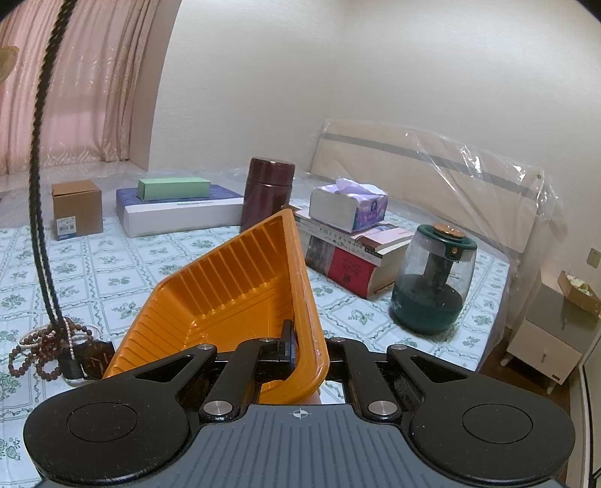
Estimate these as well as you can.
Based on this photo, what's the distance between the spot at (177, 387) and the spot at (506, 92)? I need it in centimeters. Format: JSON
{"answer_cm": 185.7}

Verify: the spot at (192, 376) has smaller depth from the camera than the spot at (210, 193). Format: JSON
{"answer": true}

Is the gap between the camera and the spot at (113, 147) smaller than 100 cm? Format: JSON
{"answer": false}

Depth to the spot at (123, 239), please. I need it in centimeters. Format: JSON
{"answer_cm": 52.6}

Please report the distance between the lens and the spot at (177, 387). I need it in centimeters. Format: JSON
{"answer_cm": 6.0}

